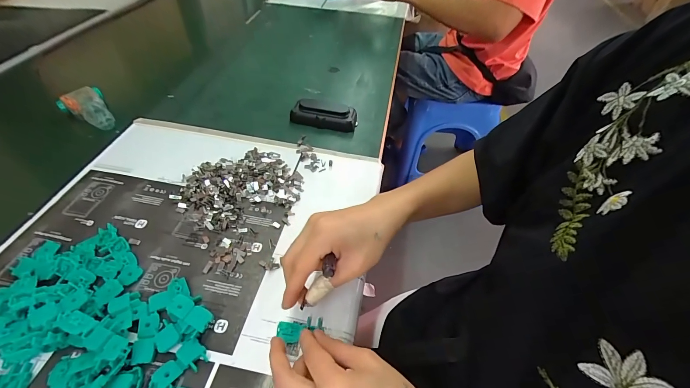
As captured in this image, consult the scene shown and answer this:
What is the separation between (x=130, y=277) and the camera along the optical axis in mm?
326

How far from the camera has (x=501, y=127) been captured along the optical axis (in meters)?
0.363

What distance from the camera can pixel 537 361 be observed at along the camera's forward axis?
0.738 ft

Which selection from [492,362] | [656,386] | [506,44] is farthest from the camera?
[506,44]

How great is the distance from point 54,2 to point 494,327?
1811 mm

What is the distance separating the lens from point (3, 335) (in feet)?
0.910

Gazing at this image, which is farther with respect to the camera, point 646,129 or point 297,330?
point 297,330

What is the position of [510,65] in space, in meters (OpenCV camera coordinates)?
(0.492, -0.380, 0.917)

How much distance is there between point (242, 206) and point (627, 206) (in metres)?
0.368

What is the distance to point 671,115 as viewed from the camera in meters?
0.184

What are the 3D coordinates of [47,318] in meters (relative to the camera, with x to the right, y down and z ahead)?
(-0.272, 0.113, 0.282)

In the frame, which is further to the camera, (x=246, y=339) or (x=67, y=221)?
(x=67, y=221)

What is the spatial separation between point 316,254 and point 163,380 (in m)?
0.170

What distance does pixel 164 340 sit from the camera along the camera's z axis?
0.925 ft

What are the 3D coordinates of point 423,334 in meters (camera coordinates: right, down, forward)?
(0.092, 0.166, 0.366)

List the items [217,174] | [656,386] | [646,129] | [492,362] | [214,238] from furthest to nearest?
[217,174], [214,238], [492,362], [646,129], [656,386]

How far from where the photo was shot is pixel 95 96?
0.542 meters

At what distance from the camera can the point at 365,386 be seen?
21.7cm

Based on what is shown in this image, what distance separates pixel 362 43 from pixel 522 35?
1.432 feet

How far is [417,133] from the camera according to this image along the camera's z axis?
1.151m

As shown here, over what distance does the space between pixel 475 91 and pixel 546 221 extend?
2.793 feet

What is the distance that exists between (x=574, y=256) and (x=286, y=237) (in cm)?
27.8

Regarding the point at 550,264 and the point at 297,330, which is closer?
the point at 550,264
